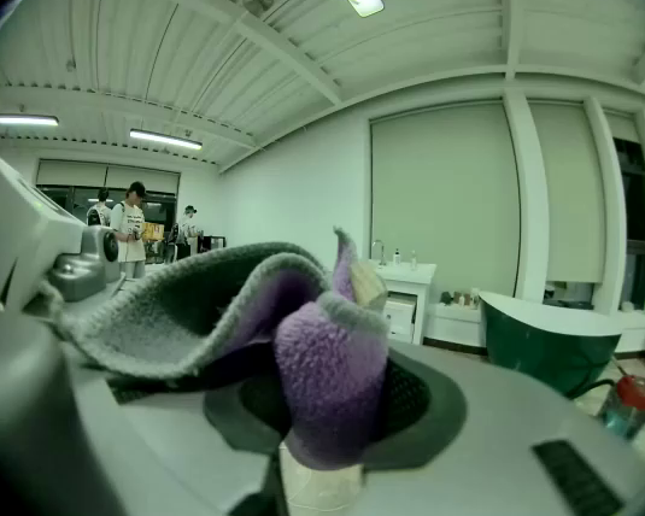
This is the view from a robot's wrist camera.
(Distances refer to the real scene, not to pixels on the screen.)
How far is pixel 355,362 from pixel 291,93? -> About 269 cm, straight-line.
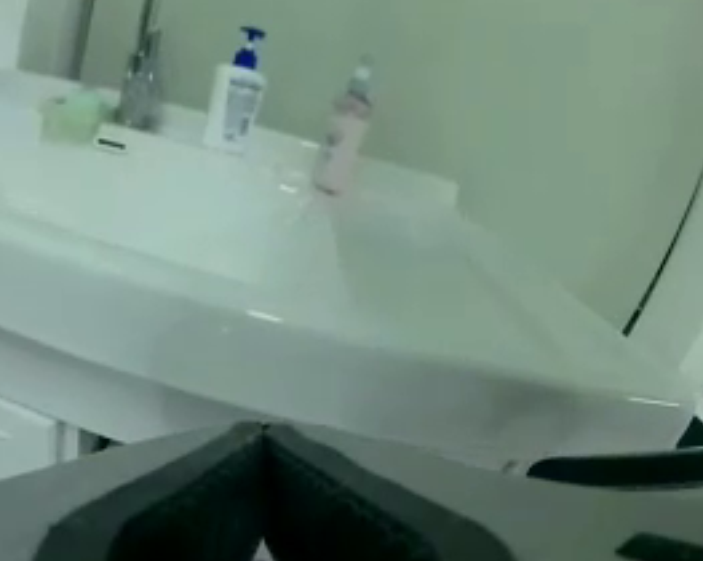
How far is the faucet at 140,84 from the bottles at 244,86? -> About 15 cm, straight-line.
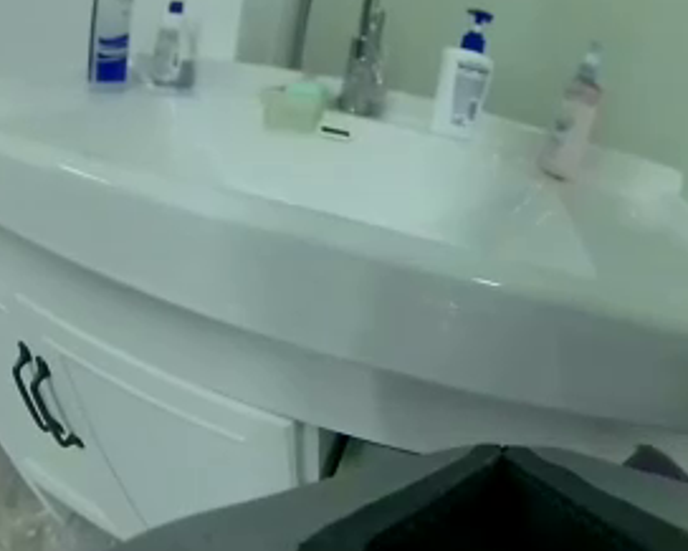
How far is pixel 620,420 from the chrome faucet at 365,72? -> About 50 cm, straight-line.
